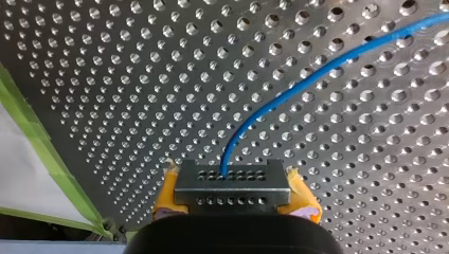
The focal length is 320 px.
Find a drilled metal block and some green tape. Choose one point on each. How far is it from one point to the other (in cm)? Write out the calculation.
Drilled metal block: pixel (253, 191), depth ≈ 12.0 cm
Green tape: pixel (19, 109), depth ≈ 36.9 cm
Offset across the image ≈ 25.4 cm
Depth offset = 36.9 − 12.0 = 24.9 cm
Distance = √(offset across the image² + depth offset²) = √(25.4² + 24.9²) = 35.6 cm
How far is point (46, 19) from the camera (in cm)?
27.2
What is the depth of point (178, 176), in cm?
13.0
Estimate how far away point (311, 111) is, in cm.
24.9
